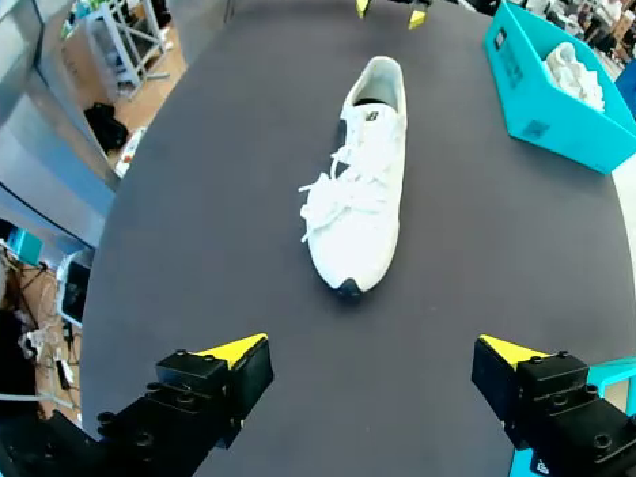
sensor-to-point <396, 131> distance: 30.1 centimeters
point <458, 150> camera range: 39.4 centimeters
estimated depth of point <315, 46>: 48.6 centimeters
point <496, 7> depth from viewpoint: 107.0 centimeters
3D distance between point <296, 89> and point <277, 412>: 47.6 centimeters
which nearer point <277, 412> or point <296, 89>: point <277, 412>
point <519, 381> depth value: 6.3 centimeters
